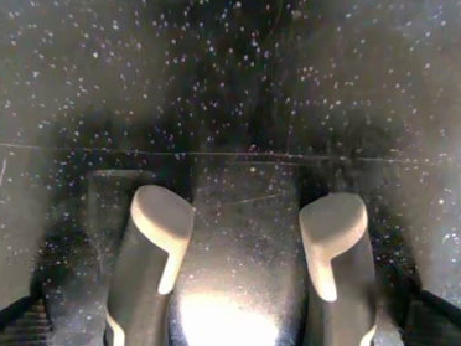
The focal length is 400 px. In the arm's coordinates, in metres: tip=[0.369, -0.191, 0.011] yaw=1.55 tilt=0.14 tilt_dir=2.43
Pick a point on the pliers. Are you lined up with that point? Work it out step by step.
Pliers: pixel (159, 252)
Spot straight below the gripper: (216, 319)
Error right in the picture ≈ -0.011 m
Error up in the picture ≈ 0.027 m
Picture right, in the arm's axes = (cos(yaw), sin(yaw)) = (cos(1.55), sin(1.55)) = (0.021, 1.000)
Picture up, in the arm's axes = (-sin(yaw), cos(yaw)) = (-1.000, 0.021)
Move = error right × picture right + error up × picture up = -0.011 × (0.021, 1.000) + 0.027 × (-1.000, 0.021) = (-0.027, -0.010) m
New position = tip + move = (0.369, -0.191) + (-0.027, -0.010) = (0.342, -0.201) m
Length of the move = √((-0.027)² + (-0.010)²) = 0.029 m
Lined up (within 0.02 m)? 0.029 ≥ 0.02, so no
